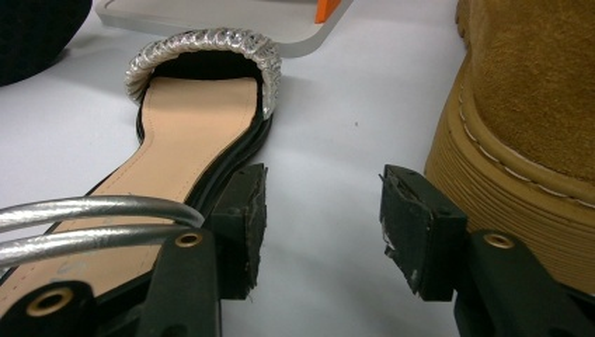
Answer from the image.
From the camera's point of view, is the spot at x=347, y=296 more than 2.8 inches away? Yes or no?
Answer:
yes
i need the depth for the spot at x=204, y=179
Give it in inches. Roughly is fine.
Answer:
5 inches
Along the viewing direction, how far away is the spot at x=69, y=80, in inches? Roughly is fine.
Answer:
10 inches
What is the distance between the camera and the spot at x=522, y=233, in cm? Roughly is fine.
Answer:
10 centimetres
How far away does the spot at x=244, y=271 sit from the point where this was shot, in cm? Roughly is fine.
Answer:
7 centimetres
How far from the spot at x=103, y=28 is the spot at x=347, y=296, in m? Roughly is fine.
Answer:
0.33 metres
